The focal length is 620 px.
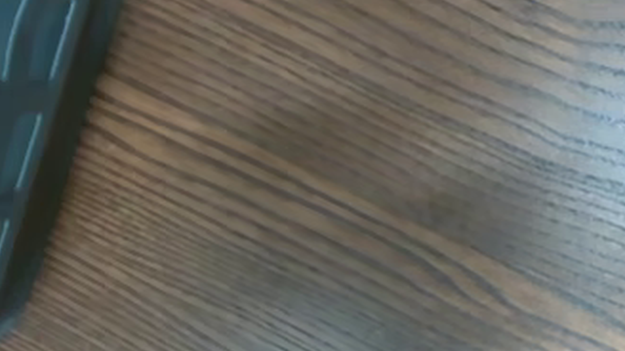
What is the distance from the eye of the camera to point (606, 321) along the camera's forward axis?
21.1 centimetres

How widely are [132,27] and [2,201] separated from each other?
3.15 inches

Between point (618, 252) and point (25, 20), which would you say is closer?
point (25, 20)

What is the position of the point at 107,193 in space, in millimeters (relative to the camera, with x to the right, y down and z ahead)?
(-78, 8, 255)

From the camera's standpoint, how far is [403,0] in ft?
0.72

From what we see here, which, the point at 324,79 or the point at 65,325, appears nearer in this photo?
the point at 324,79

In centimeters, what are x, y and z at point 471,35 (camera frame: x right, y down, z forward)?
(5.6, -4.9, 21.5)

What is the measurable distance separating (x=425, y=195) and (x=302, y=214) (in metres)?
0.05

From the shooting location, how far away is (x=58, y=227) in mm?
262

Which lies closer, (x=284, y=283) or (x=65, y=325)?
(x=284, y=283)

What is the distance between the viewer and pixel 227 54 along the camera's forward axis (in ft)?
0.78

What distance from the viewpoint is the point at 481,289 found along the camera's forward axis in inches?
8.73

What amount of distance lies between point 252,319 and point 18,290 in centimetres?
9.0

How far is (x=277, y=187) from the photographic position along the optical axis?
0.780 ft

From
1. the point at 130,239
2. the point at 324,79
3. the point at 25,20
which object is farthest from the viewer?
the point at 130,239

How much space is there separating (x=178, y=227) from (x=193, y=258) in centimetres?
1.3

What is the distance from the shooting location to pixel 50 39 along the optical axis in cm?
19.5

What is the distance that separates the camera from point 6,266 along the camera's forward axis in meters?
0.22

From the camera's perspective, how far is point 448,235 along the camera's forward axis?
22.3cm

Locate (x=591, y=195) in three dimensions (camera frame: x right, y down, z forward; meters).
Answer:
(0.099, 0.007, 0.209)

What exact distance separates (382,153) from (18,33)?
0.380 ft

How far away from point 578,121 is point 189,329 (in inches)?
6.64

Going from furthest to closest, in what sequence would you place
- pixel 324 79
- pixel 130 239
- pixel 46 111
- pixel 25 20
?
pixel 130 239, pixel 324 79, pixel 46 111, pixel 25 20
